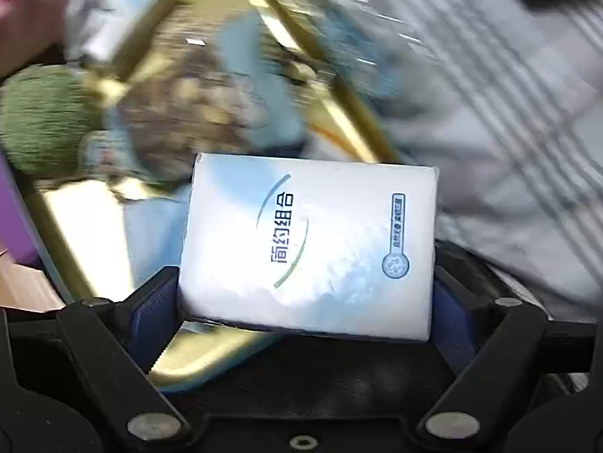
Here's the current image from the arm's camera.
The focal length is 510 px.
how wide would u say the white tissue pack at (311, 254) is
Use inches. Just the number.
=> 1.8
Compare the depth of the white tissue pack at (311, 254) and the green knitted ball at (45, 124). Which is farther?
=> green knitted ball
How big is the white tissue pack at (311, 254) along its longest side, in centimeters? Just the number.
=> 6.8
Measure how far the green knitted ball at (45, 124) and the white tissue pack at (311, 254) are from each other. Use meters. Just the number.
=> 0.194
